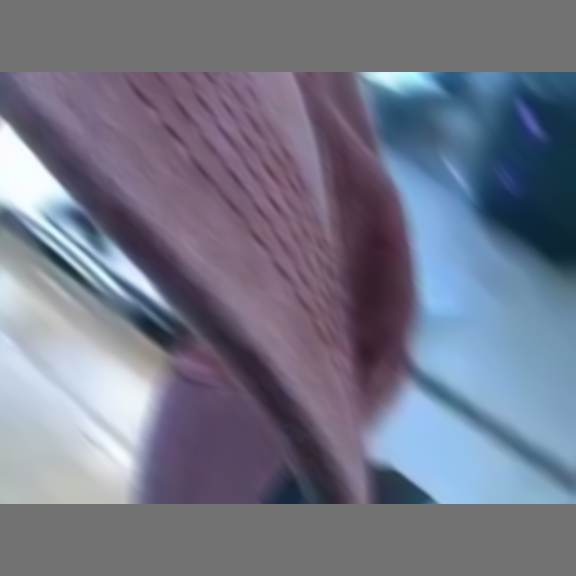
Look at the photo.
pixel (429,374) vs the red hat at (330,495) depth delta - 2.0 m
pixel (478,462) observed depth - 1.9 m
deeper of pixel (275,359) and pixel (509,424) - pixel (509,424)
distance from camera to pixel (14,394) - 0.6 m
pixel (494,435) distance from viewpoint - 2.0 m
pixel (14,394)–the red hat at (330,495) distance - 0.5 m
